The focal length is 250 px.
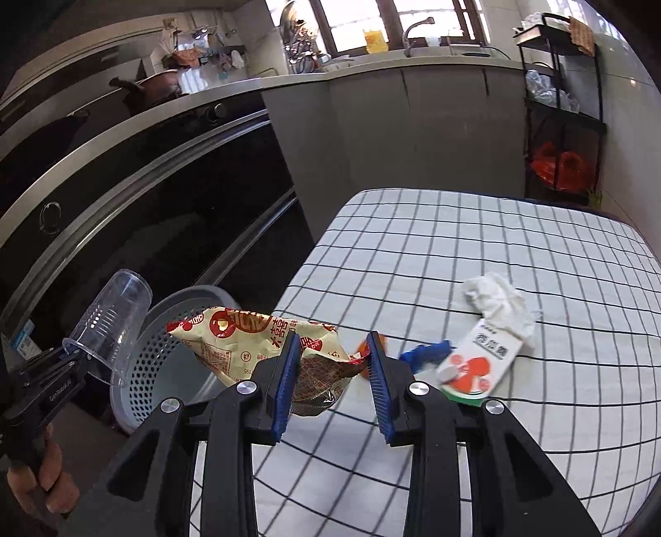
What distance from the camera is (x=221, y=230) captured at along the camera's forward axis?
1.983ft

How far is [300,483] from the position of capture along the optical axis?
16.8 centimetres

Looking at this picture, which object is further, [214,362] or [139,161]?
[139,161]

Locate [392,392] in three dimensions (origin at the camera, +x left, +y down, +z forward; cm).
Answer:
(-2.0, 3.6, 7.6)

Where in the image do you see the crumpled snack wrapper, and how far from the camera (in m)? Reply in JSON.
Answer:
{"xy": [265, 347], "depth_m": 0.136}

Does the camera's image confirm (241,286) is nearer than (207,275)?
No

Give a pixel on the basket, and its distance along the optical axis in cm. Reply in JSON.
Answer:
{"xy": [165, 351], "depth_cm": 40.6}

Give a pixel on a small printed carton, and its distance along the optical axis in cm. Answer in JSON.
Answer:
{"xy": [479, 364], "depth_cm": 18.3}

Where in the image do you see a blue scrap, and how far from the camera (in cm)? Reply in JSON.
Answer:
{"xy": [425, 353], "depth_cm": 21.5}

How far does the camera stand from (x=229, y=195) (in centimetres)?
60.7

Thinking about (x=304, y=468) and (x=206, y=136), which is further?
(x=206, y=136)

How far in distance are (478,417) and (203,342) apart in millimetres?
135

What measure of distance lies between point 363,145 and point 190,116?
0.88m

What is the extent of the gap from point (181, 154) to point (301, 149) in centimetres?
50.4

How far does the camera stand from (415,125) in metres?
0.94

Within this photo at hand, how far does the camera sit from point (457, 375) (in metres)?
0.18

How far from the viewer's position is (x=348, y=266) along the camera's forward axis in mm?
366

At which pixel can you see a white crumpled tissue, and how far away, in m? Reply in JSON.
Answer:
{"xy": [500, 301], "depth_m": 0.216}

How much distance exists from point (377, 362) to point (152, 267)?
53.2cm

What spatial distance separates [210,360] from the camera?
126 millimetres

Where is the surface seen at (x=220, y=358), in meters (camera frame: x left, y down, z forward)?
(0.062, 0.042, 0.127)

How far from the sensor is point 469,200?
40.8cm

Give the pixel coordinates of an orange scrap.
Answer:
[383,343]
